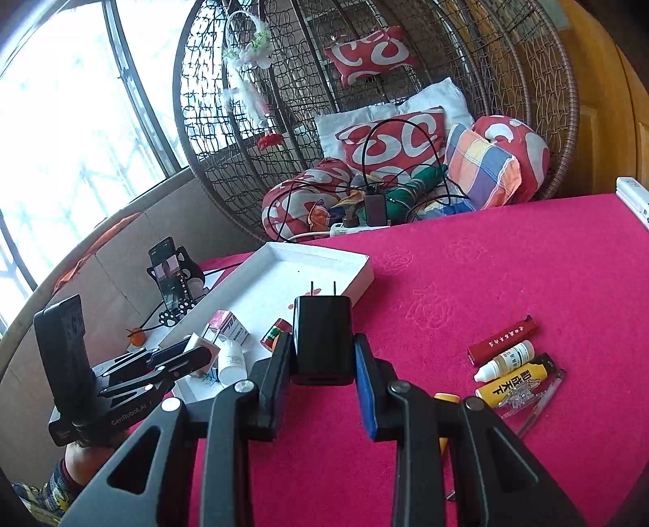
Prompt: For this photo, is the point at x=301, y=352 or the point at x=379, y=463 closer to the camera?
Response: the point at x=301, y=352

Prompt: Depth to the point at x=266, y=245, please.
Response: approx. 0.497m

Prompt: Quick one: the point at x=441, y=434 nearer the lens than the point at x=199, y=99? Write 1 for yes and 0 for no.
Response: 1

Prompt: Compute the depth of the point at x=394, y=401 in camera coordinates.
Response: approx. 0.072m

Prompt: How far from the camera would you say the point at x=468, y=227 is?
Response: approx. 0.343m

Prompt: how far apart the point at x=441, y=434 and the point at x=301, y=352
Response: approx. 0.069m

